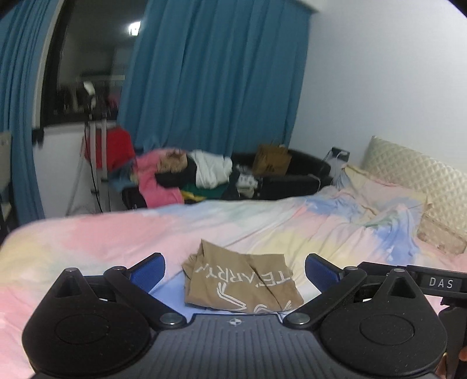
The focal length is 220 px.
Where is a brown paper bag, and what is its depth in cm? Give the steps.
Location: (271, 159)
Endpoints: (254, 160), (290, 160)
Apparent span = 290 - 254 = 36 px
True span ≈ 33.6 cm
Depth = focal length * true span / apparent span = 220 * 33.6 / 36 = 205.3 cm
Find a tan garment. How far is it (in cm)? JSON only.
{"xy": [242, 281], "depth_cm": 50.4}
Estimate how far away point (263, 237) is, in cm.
74.9
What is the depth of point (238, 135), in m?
1.950
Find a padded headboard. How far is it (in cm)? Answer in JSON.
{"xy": [420, 181], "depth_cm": 98.9}
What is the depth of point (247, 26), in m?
1.497
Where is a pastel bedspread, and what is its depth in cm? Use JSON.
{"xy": [96, 242], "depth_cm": 54.2}
